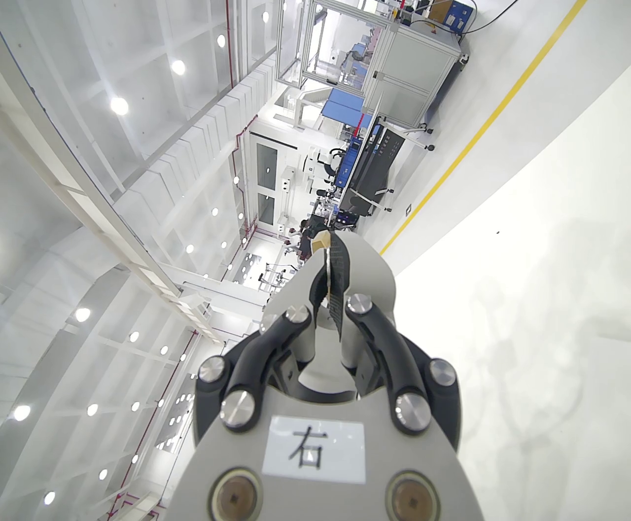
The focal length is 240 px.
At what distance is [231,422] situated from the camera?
0.214 ft

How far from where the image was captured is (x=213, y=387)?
0.081 meters

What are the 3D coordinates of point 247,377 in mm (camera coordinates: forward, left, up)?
(79, 22, -44)

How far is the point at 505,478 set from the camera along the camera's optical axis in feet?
0.724

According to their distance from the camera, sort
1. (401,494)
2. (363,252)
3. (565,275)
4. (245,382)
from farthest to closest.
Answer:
(565,275) → (363,252) → (245,382) → (401,494)

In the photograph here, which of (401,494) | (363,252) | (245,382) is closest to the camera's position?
(401,494)

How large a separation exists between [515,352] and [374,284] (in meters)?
0.285

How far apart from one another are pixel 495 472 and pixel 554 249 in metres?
0.263

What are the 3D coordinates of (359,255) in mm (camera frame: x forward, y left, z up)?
(125, -26, -4)

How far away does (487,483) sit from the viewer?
237 millimetres

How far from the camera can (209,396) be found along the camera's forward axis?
7.9cm

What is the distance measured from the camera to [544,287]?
0.256 m

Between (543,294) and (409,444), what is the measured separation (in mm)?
308

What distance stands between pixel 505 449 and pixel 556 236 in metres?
0.251

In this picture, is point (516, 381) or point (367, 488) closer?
point (367, 488)

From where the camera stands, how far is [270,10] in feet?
18.898

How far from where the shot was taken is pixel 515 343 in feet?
0.885

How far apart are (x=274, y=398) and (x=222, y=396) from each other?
0.77 inches

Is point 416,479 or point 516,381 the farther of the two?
point 516,381

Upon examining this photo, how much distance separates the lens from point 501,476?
22.6cm

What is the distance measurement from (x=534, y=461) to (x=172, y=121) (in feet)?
21.096

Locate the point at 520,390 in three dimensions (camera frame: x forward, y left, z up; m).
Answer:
(0.245, -0.236, -0.161)
